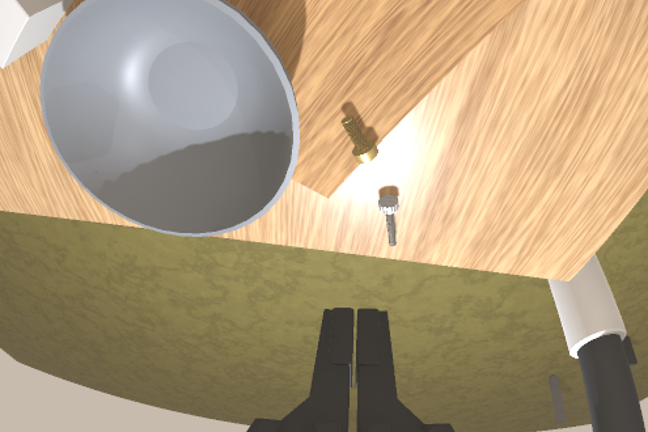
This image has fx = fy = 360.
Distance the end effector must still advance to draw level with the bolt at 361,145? 5.0 inches
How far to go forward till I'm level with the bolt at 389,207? 5.0 inches
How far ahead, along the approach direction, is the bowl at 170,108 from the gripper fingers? 5.2 inches
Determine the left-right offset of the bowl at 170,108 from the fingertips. Left 4.7 inches
